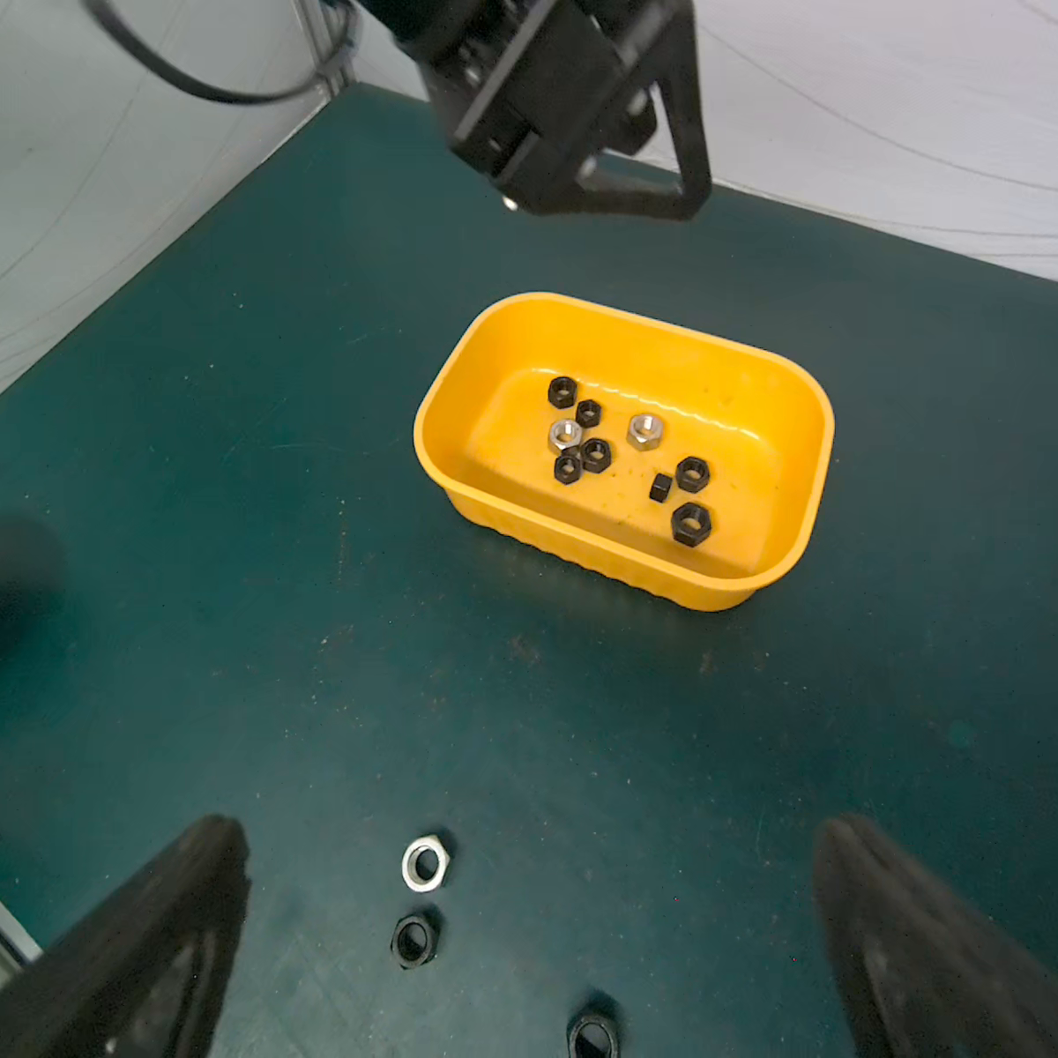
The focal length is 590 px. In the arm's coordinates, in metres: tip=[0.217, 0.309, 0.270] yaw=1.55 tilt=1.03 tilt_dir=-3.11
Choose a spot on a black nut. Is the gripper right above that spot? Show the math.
Black nut: pixel (691, 472)
Where the gripper would land: (563, 901)
Error right in the image ≈ 0.100 m
Error up in the image ≈ 0.250 m
Image right, in the arm's axes = (cos(yaw), sin(yaw)) = (cos(1.55), sin(1.55)) = (0.021, 1.000)
Image up, in the arm's axes = (-sin(yaw), cos(yaw)) = (-1.000, 0.021)
Move = error right × image right + error up × image up = 0.100 × (0.021, 1.000) + 0.250 × (-1.000, 0.021) = (-0.248, 0.105) m
Target = tip + move = (0.217, 0.309) + (-0.248, 0.105) = (-0.031, 0.414) m
Length of the move = √((-0.248)² + 0.105²) = 0.269 m
Lined up (within 0.02 m)? 0.269 ≥ 0.02, so no
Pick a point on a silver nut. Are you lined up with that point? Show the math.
Silver nut: pixel (644, 435)
Where the gripper would land: (563, 901)
Error right in the image ≈ 0.069 m
Error up in the image ≈ 0.280 m
Image right, in the arm's axes = (cos(yaw), sin(yaw)) = (cos(1.55), sin(1.55)) = (0.021, 1.000)
Image up, in the arm's axes = (-sin(yaw), cos(yaw)) = (-1.000, 0.021)
Move = error right × image right + error up × image up = 0.069 × (0.021, 1.000) + 0.280 × (-1.000, 0.021) = (-0.279, 0.075) m
Target = tip + move = (0.217, 0.309) + (-0.279, 0.075) = (-0.062, 0.384) m
Length of the move = √((-0.279)² + 0.075²) = 0.289 m
Lined up (within 0.02 m)? 0.289 ≥ 0.02, so no
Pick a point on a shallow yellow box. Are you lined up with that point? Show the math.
Shallow yellow box: pixel (744, 409)
Where the gripper would land: (563, 901)
Error right in the image ≈ 0.138 m
Error up in the image ≈ 0.284 m
Image right, in the arm's axes = (cos(yaw), sin(yaw)) = (cos(1.55), sin(1.55)) = (0.021, 1.000)
Image up, in the arm's axes = (-sin(yaw), cos(yaw)) = (-1.000, 0.021)
Move = error right × image right + error up × image up = 0.138 × (0.021, 1.000) + 0.284 × (-1.000, 0.021) = (-0.281, 0.144) m
Target = tip + move = (0.217, 0.309) + (-0.281, 0.144) = (-0.064, 0.453) m
Length of the move = √((-0.281)² + 0.144²) = 0.316 m
Lined up (within 0.02 m)? 0.316 ≥ 0.02, so no
